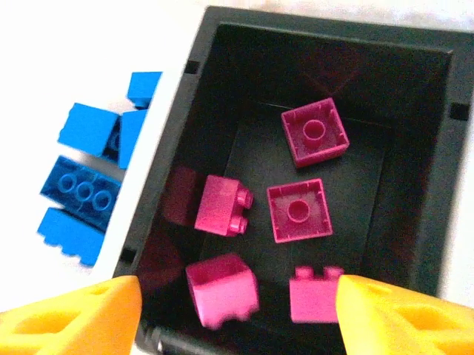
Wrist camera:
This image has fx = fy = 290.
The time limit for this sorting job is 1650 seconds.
Horizontally speaking, is the black tray at pixel (437,148) right of the tool tip? Return a boolean.
True
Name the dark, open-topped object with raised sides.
A black tray
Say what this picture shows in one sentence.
A black tray holding pinkish-red toy bricks sits on a white surface, with blue toy bricks lying beside it.
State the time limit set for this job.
The time limit is 1650 seconds.
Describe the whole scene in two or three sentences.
A black, open-topped tray on a white surface holds five pinkish-red toy bricks, some of them turned on their sides or upside down. Several blue toy bricks lie outside the tray on the left. Two yellow-orange gripper fingers reach in from the bottom corners of the view.
